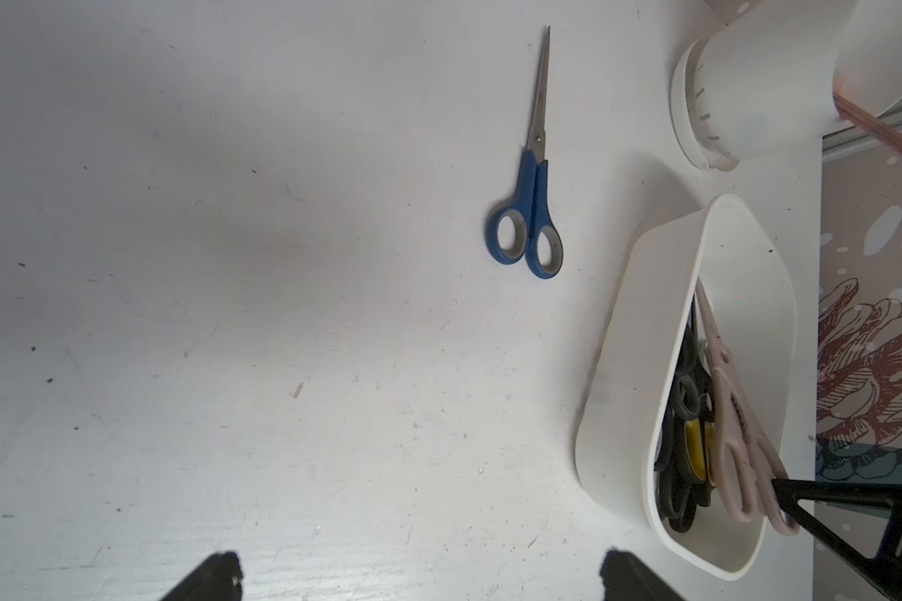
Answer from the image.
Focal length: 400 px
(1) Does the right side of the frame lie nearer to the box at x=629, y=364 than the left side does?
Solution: Yes
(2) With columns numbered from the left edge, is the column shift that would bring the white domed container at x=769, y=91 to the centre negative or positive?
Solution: Negative
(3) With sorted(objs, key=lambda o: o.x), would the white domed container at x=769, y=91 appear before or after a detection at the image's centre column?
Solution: After
